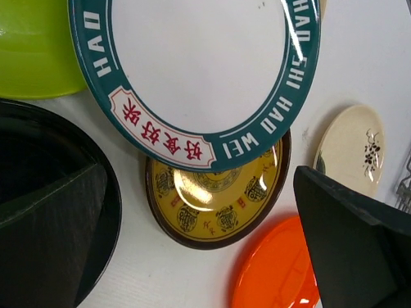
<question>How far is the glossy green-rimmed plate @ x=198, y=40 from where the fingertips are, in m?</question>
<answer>0.113</answer>
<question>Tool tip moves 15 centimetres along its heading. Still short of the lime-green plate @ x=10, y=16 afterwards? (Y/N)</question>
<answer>N</answer>
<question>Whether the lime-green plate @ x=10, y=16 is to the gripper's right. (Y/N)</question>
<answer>N</answer>
